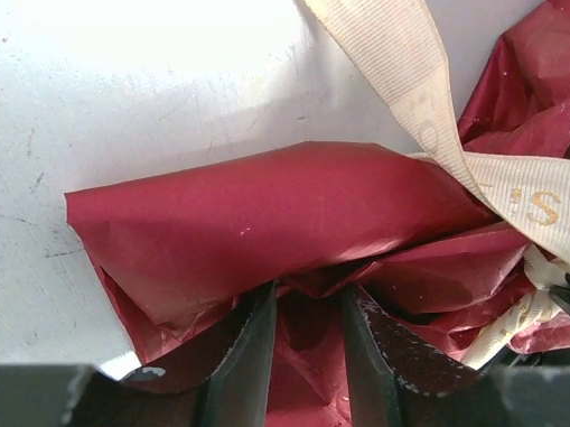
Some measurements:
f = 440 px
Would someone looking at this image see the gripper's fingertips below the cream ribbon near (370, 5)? yes
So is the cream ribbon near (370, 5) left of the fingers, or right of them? right
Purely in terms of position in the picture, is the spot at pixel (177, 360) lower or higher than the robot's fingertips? lower
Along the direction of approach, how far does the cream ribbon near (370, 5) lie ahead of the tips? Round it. 4 centimeters
